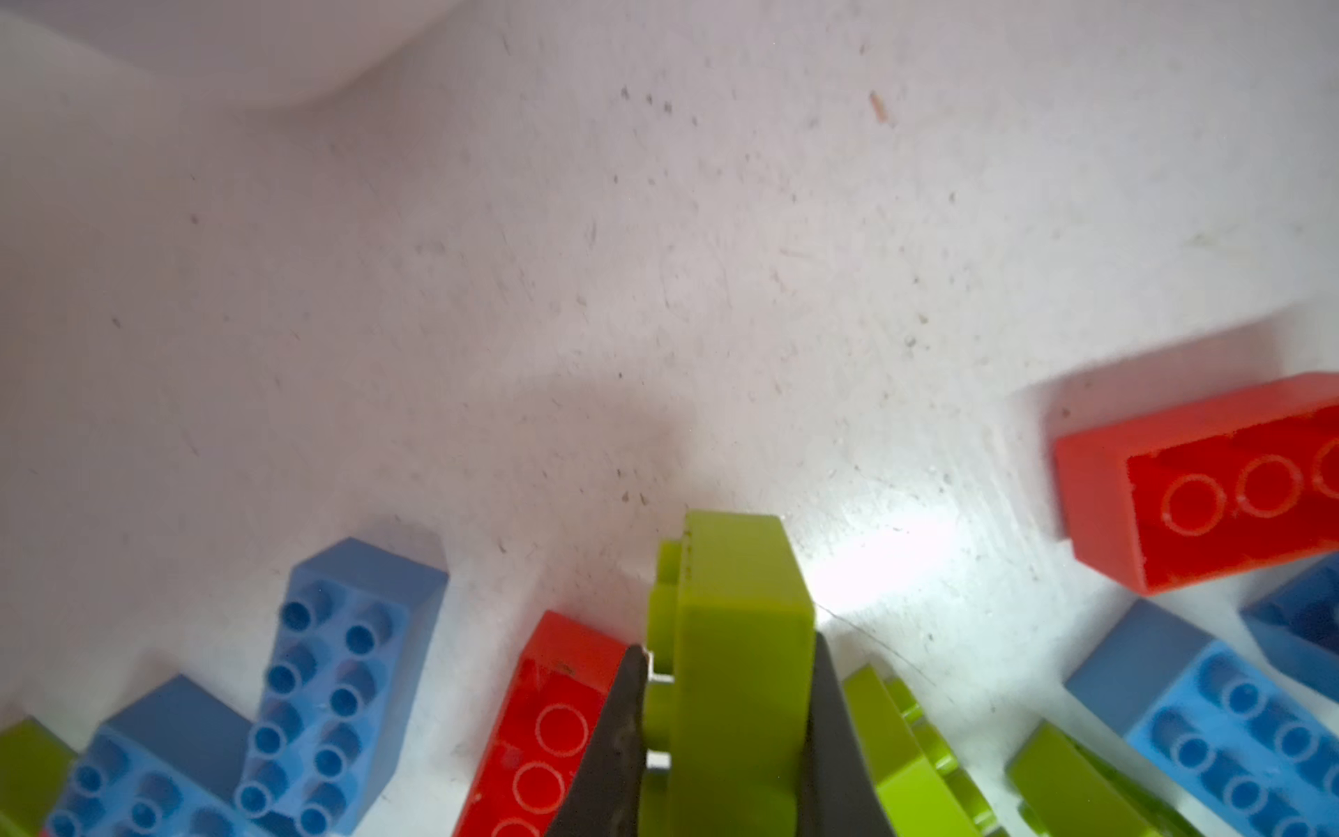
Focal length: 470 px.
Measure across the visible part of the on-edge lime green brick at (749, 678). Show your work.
True span ~ 2.4 cm
Endpoints: (656, 673), (810, 682)
Span in the image = sqrt((810 - 656)**2 + (682 - 673)**2) = 154 px
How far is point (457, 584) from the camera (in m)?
0.14
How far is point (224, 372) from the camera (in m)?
0.13
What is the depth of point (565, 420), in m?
0.13
